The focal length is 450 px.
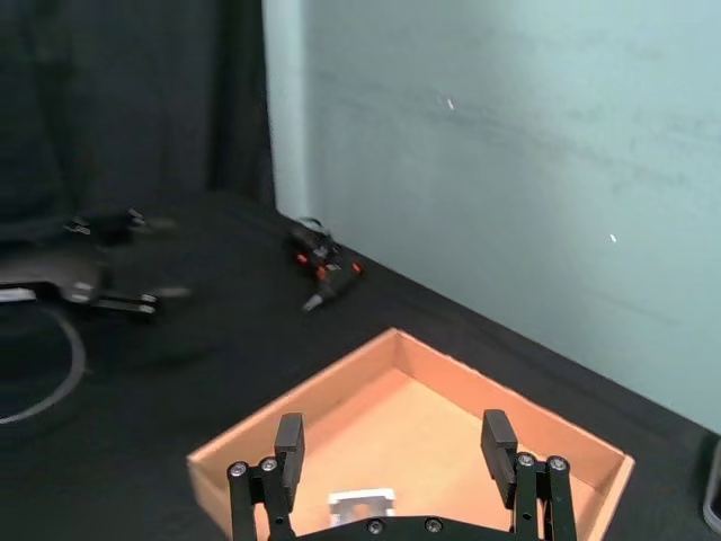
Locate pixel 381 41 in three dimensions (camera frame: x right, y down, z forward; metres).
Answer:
(0.042, -0.439, 0.840)

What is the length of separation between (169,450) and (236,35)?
81.2cm

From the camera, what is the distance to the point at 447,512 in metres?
0.288

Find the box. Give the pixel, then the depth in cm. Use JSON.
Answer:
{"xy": [383, 440], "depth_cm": 33.6}

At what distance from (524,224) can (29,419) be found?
2.239ft

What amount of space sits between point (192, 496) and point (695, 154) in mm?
645

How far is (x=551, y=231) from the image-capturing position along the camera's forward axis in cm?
69.9

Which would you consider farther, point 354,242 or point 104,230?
point 354,242

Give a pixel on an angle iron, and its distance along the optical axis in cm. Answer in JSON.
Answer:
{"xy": [361, 503], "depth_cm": 25.1}

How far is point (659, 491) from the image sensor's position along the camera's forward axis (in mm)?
314

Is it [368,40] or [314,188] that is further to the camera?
[314,188]

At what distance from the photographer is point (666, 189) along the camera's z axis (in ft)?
1.863

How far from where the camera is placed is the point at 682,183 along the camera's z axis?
55.4cm

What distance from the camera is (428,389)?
38.8cm

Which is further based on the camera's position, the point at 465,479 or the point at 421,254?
the point at 421,254

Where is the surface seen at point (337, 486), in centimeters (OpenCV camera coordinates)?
(-1.5, 14.6, 29.9)

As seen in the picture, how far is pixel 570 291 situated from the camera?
0.704 m

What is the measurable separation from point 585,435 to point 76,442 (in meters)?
0.361

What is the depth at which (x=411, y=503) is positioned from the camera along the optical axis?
29.2cm
